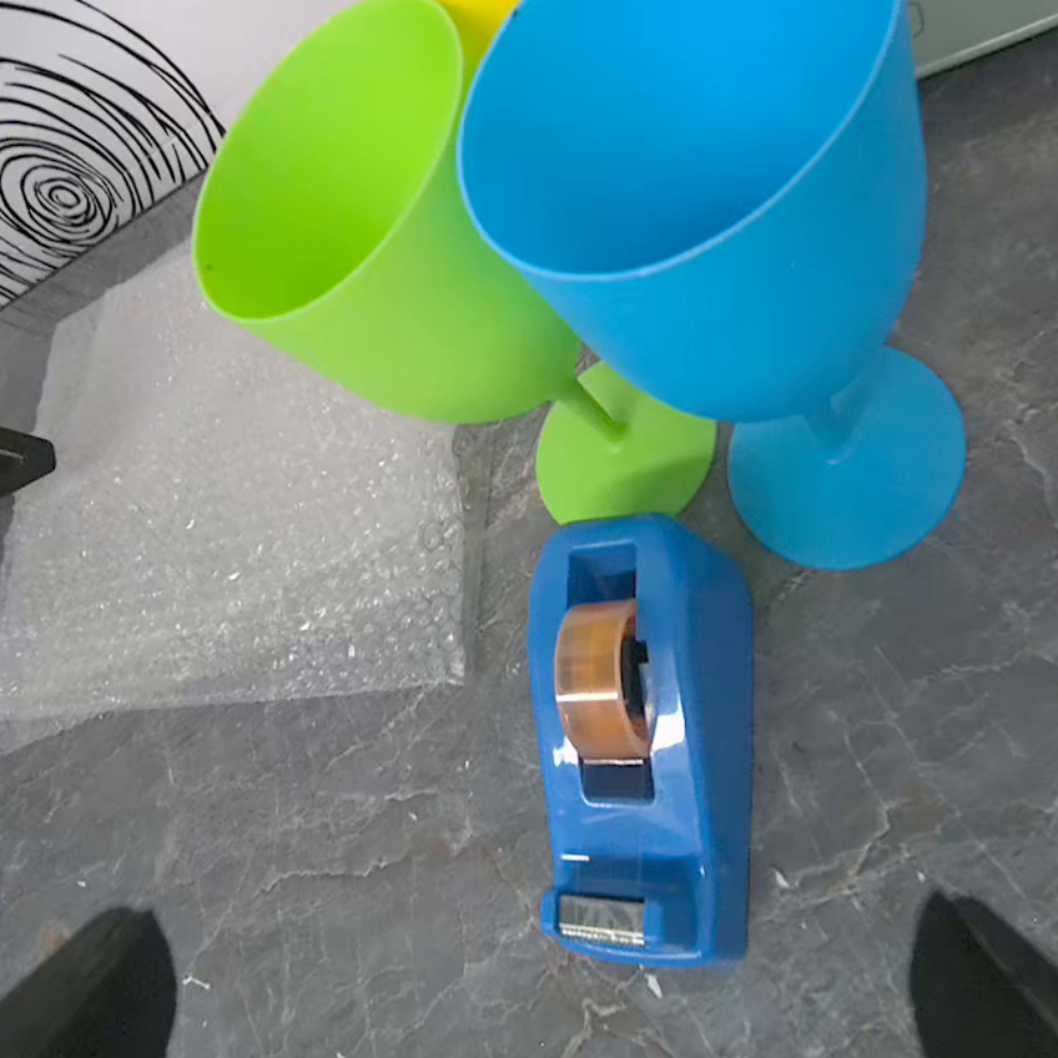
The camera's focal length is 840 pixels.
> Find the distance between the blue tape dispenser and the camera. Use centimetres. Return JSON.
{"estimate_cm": 23.9}
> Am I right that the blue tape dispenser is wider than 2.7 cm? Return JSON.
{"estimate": true}
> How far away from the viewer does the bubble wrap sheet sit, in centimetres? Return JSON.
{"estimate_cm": 40.8}
